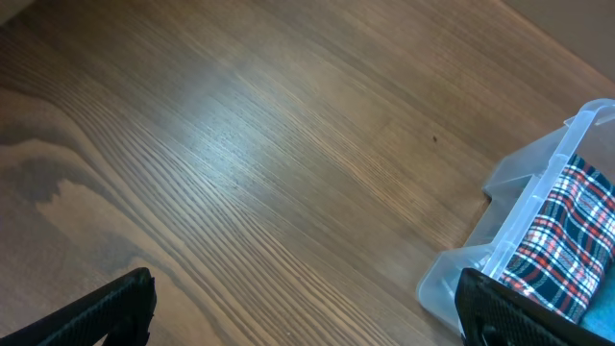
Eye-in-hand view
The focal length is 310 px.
> What distance separates the surface at (131, 161) from the camera in cm?
Approx. 37.3 cm
> Give me the range from the camera to the surface at (356, 303). (in cm)
Approx. 36.5 cm
> camera to the surface at (471, 83) distance pls
(in cm)
Approx. 44.9 cm
> Find how much deeper the surface at (61, 61) is than the surface at (31, 286) in this image. (in cm)
Approx. 5.7 cm
> What's the straight distance from the surface at (131, 161) over to the surface at (31, 286) in cm?
Approx. 16.7 cm
> How far away does the surface at (496, 220) sit from the point where this was shot in cm?
Approx. 37.8 cm
